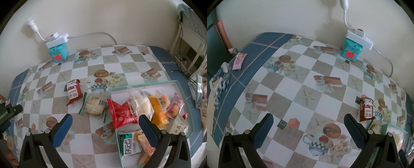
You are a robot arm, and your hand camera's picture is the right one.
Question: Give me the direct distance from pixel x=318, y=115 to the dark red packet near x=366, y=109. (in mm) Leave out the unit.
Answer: 148

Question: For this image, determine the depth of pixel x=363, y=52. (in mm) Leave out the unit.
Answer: 334

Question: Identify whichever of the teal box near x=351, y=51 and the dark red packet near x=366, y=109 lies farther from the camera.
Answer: teal box

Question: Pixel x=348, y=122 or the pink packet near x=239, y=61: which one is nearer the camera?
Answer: pixel x=348, y=122

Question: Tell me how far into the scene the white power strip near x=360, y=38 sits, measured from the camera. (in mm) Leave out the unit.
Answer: 239

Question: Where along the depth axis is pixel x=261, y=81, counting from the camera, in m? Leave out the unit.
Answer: 0.251

